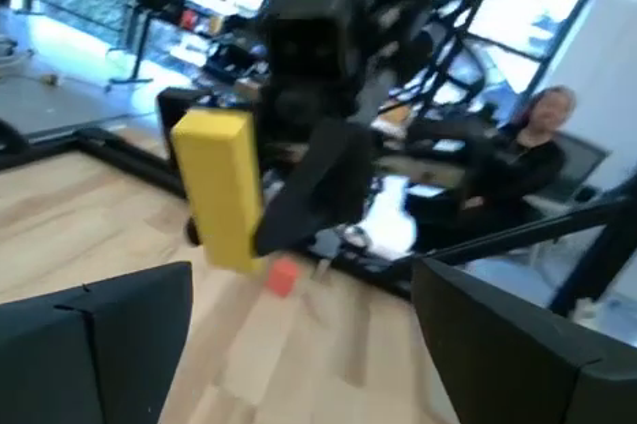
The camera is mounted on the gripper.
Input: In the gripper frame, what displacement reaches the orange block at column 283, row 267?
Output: 1.4 centimetres right, 20.3 centimetres down, 38.4 centimetres forward
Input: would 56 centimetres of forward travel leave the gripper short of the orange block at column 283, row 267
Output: no
